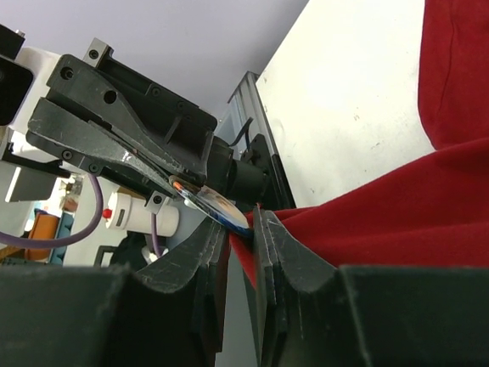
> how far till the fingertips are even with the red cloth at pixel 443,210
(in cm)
5.8 centimetres
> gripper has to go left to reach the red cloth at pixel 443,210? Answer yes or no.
No
